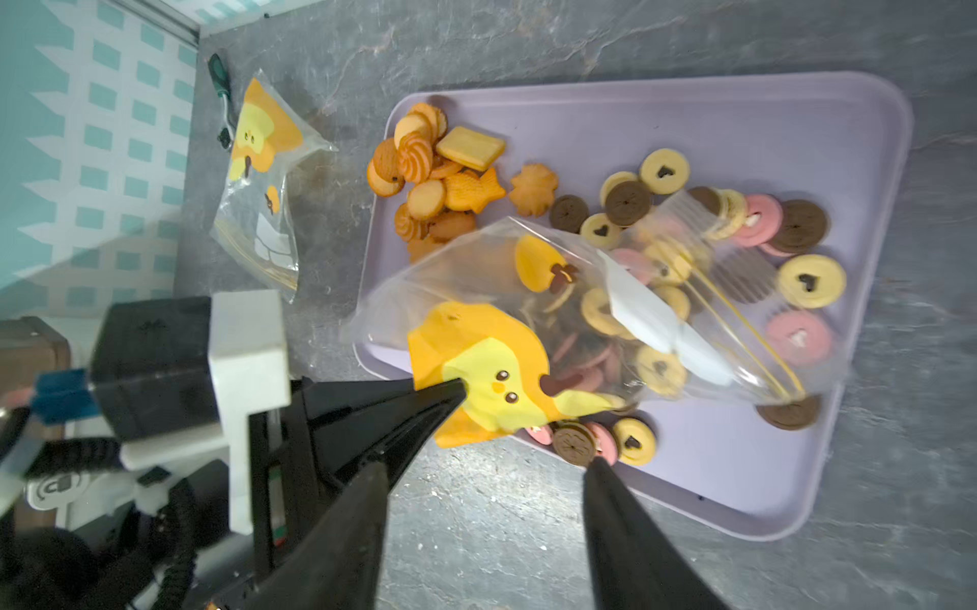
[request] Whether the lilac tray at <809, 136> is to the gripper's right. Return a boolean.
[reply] true
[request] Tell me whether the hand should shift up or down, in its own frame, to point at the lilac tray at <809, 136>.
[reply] Move the gripper up.
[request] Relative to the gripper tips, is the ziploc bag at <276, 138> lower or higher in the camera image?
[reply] In the camera image, the ziploc bag at <276, 138> appears higher than the gripper tips.
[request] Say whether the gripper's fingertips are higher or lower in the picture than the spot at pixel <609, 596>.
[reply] In the picture, the gripper's fingertips appear higher than the spot at pixel <609, 596>.
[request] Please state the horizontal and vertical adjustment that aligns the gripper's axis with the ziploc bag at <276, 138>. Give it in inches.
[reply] Move the gripper 8.9 in left and 2.5 in up.
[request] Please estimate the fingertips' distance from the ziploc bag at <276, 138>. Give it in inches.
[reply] I'd put it at 16.3 in.
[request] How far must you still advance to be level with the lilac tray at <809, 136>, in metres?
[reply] Approx. 0.174 m.
